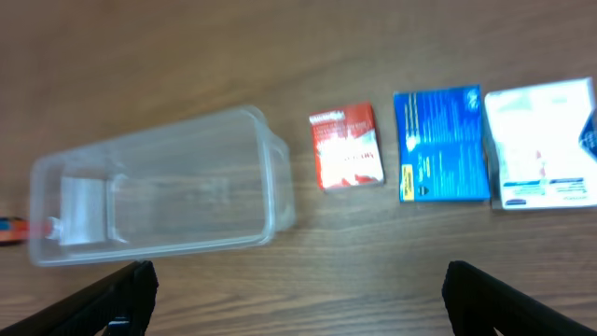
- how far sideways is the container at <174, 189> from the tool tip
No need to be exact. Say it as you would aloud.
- seven inches left
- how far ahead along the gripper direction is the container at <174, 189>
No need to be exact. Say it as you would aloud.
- twelve inches
